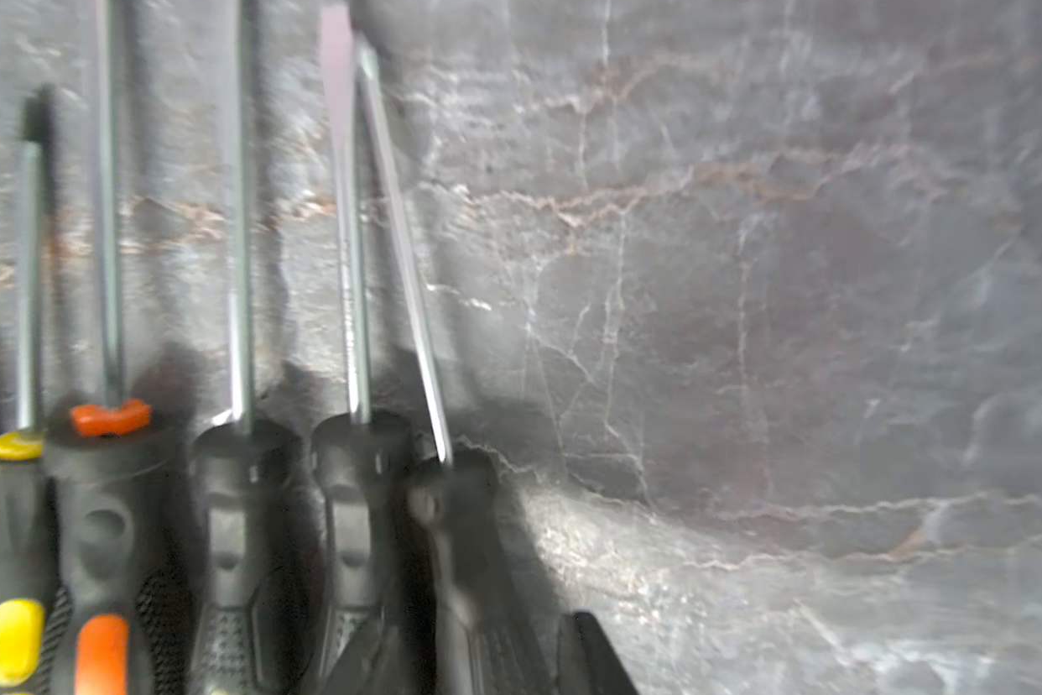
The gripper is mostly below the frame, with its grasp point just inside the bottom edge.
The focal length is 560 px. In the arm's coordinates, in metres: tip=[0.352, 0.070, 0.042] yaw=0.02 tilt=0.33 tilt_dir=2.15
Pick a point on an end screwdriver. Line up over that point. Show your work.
End screwdriver: pixel (464, 535)
Going straight down, the gripper lands at: (492, 595)
Gap right in the image ~ -0.006 m
Gap up in the image ~ 0.012 m
Image right, in the arm's axes = (cos(yaw), sin(yaw)) = (cos(0.02), sin(0.02)) = (1.000, 0.020)
Image up, in the arm's axes = (-sin(yaw), cos(yaw)) = (-0.020, 1.000)
Move = gap right * image right + gap up * image up = -0.006 * (1.000, 0.020) + 0.012 * (-0.020, 1.000) = (-0.006, 0.012) m
New position = tip + move = (0.352, 0.070) + (-0.006, 0.012) = (0.346, 0.082) m
Distance to move = sqrt((-0.006)**2 + 0.012**2) = 0.013 m
Lined up before moving (within 0.02 m)? 0.013 < 0.02, so yes
